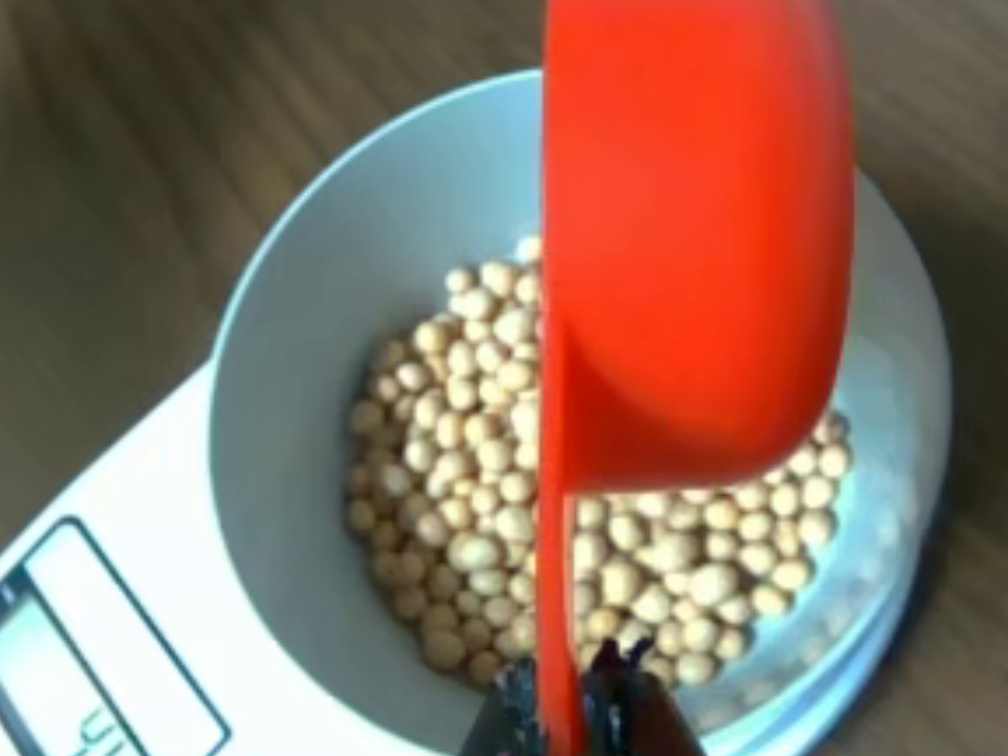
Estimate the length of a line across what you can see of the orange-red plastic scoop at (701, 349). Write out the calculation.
Physical size: about 2.7 cm
Opposite edges: (543, 347), (837, 351)
Size in pixels = sqrt((837 - 543)^2 + (351 - 347)^2) = 294 px
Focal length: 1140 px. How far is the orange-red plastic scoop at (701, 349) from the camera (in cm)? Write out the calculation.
Distance = focal length * physical size / size in pixels = 1140 * 2.7 / 294 = 10.5 cm
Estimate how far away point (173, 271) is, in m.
0.307
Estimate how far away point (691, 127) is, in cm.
9.6
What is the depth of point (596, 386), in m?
0.096
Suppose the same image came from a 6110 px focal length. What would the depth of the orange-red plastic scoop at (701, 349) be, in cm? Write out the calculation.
Distance = focal length * physical size / size in pixels = 6110 * 2.7 / 294 = 56.1 cm
